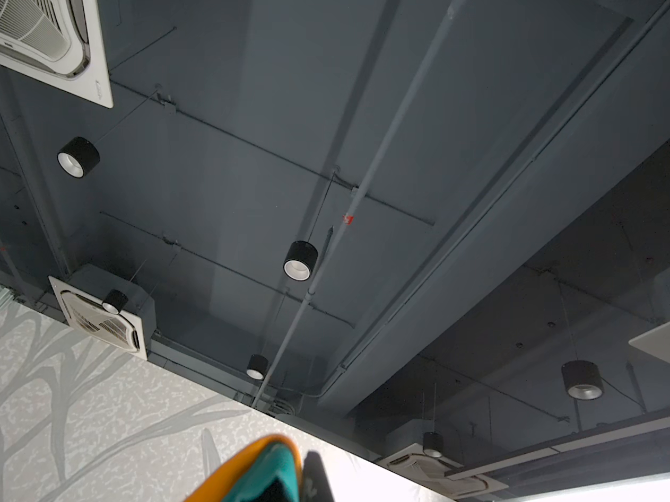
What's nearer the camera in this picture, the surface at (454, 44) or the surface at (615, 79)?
surface at (615, 79)

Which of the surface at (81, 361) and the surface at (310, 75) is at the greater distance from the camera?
surface at (310, 75)

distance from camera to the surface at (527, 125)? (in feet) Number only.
6.8

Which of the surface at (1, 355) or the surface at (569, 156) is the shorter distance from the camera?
surface at (1, 355)

